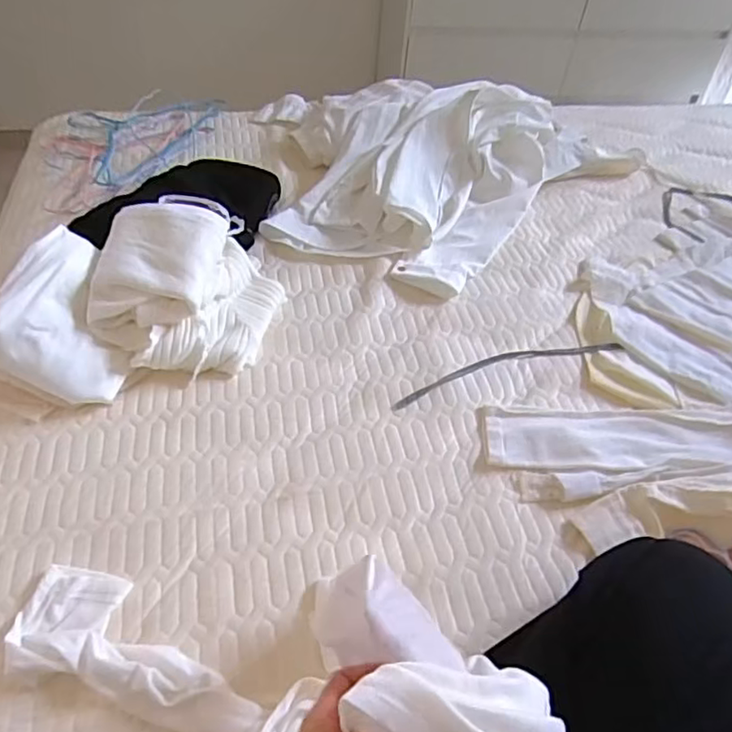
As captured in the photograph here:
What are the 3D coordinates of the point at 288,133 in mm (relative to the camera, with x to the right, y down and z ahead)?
(-152, -457, 1185)

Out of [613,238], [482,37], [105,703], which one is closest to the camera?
[105,703]

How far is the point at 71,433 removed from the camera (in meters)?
0.70

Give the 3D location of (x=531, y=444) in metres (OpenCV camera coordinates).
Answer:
(0.198, 0.094, 0.719)

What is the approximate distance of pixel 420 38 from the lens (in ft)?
7.00

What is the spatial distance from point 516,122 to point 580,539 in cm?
80.6

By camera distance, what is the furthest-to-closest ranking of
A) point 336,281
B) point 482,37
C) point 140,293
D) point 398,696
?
point 482,37 > point 336,281 > point 140,293 > point 398,696

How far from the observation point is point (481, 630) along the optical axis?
0.58m

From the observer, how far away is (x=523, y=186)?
1086 mm

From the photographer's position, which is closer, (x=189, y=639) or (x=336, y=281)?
(x=189, y=639)

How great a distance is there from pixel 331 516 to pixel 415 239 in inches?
19.63

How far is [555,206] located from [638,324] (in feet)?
1.09

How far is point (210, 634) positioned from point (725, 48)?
97.12 inches

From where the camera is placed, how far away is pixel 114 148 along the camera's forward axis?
111.3cm

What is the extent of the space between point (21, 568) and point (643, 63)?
2.33 metres

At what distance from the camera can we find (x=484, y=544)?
2.094 feet

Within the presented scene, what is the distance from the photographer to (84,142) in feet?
3.74

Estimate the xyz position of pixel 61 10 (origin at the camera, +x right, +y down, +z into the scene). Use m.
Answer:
(-1.112, -1.299, 2.198)

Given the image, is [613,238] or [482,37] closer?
[613,238]

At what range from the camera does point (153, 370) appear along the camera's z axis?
0.76 metres

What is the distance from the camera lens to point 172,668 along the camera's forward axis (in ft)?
1.70

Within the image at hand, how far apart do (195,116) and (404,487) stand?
3.095 ft

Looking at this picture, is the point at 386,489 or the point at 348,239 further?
the point at 348,239
